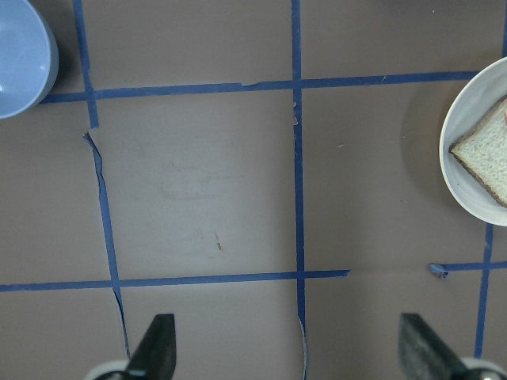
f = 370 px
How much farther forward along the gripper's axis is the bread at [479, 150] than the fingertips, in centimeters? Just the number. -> 27.4
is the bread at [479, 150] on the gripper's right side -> Yes.
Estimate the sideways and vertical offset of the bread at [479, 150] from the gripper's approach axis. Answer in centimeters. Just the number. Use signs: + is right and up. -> 24.3, 7.4
